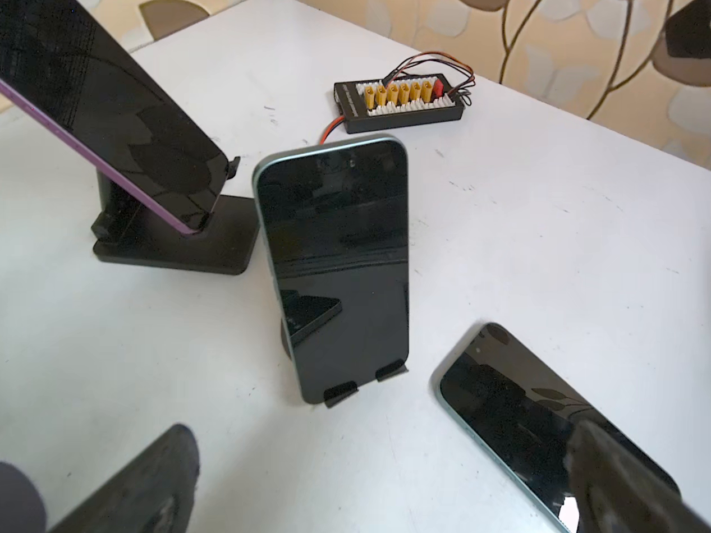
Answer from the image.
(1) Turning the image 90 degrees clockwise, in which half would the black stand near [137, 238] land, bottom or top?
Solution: Top
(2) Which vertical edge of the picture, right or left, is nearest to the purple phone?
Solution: Left
